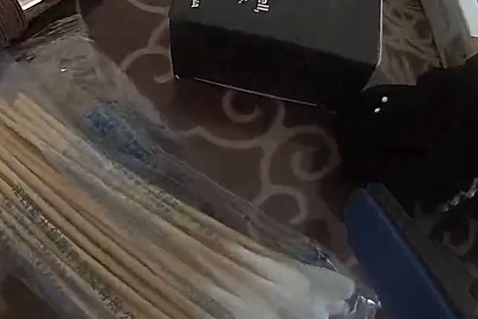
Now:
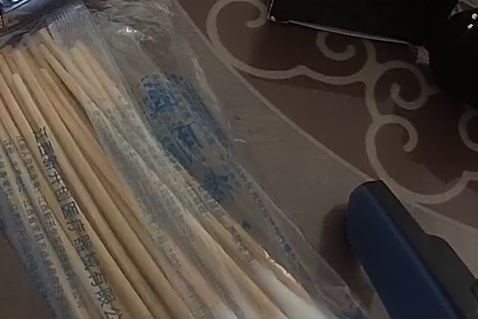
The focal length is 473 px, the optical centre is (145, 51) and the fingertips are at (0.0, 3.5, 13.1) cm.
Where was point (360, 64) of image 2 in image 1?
[264, 127]
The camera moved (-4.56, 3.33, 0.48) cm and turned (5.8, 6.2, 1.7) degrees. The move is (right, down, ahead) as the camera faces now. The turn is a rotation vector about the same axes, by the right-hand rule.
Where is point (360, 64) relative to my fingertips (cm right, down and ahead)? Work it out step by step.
Match in image 1: (264, 127)
Lens distortion: too large to triangulate
Depth by eye ≈ 13.9 cm
Right of the camera ≈ 6.8 cm
Down from the camera ≈ 0.4 cm
Offset = (right, down, depth) - fingertips = (6.8, 0.4, 13.9) - (0.0, 3.5, 13.1) = (6.8, -3.1, 0.8) cm
Between the fingers? no
